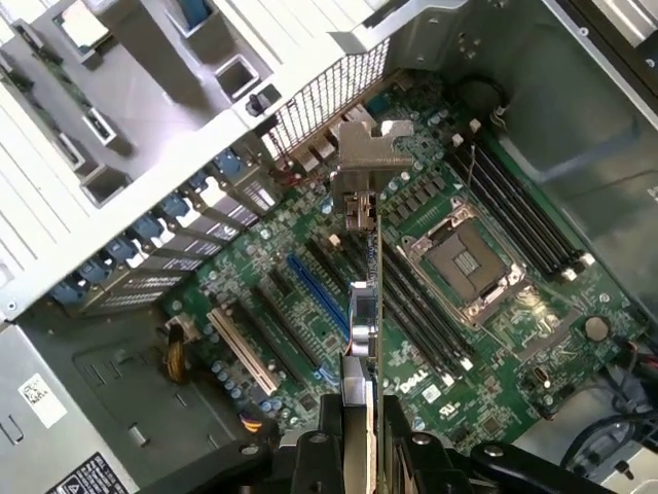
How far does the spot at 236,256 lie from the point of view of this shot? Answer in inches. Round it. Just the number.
14
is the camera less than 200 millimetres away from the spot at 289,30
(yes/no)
no
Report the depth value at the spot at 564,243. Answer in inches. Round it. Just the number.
14
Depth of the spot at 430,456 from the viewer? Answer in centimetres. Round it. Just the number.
9
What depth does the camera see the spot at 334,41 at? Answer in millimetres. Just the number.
210
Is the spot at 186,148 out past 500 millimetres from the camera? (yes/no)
no
